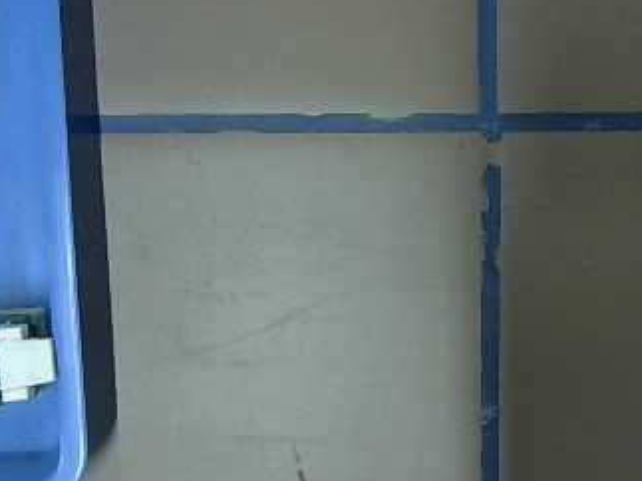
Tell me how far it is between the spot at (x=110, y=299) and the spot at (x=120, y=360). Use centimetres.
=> about 3.4 centimeters
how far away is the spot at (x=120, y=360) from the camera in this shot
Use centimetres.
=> about 51.7 centimeters
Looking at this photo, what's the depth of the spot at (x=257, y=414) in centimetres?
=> about 51.3 centimeters
